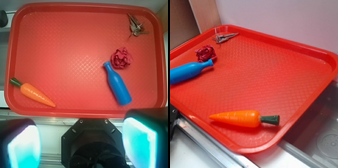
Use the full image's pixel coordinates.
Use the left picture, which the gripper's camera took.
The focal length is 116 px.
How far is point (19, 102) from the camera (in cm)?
29.6
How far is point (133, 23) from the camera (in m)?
0.312
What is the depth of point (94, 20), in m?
0.316
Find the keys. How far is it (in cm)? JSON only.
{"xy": [136, 25], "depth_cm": 31.1}
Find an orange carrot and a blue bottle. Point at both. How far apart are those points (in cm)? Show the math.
Orange carrot: at (34, 94), depth ~ 28.4 cm
Blue bottle: at (118, 84), depth ~ 27.9 cm
Offset in the image plane ~ 20.7 cm
Depth offset = 28.4 - 27.9 = 0.5 cm
Straight-line distance = sqrt(offset in the image plane**2 + depth offset**2) = sqrt(20.7**2 + 0.5**2) = 20.7 cm
